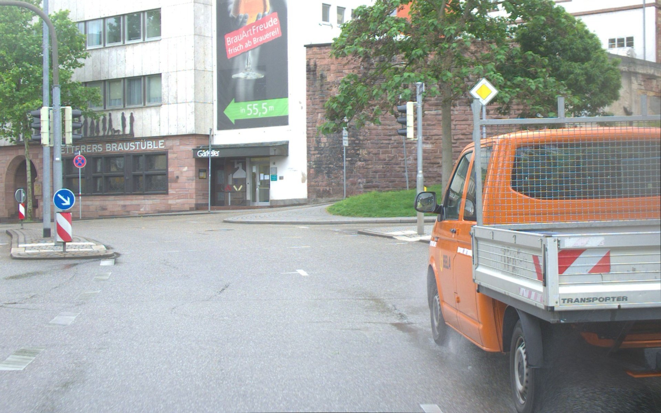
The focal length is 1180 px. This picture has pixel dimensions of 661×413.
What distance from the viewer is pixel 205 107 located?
5843 centimetres

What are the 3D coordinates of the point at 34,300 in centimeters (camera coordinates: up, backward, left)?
(-129, -1564, 390)

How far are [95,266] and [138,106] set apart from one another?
134ft

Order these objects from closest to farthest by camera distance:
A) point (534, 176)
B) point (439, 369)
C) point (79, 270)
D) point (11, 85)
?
1. point (534, 176)
2. point (439, 369)
3. point (79, 270)
4. point (11, 85)

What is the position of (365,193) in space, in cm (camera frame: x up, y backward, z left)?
(31, -4431, -138)

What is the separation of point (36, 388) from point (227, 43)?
51.2 m

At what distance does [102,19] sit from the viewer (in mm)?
63699

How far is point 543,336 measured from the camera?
704 cm

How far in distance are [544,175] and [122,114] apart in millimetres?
55647

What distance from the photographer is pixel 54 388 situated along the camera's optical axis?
29.4 ft

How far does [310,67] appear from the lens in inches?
2190

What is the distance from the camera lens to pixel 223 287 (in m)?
17.1

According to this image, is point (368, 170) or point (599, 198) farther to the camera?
point (368, 170)

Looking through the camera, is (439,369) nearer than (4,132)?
Yes

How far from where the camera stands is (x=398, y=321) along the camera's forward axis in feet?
42.8

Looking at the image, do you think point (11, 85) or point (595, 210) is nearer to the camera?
point (595, 210)

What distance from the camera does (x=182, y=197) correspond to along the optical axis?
59796 millimetres

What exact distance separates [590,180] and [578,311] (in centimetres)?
242

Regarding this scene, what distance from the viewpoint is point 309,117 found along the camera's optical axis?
55.8 meters

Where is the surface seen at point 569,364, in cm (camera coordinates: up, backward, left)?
(-88, -647, -132)

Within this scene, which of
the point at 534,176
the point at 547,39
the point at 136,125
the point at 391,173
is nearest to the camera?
the point at 534,176

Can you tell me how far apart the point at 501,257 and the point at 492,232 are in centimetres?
52

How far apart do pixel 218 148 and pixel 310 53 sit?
6.61m
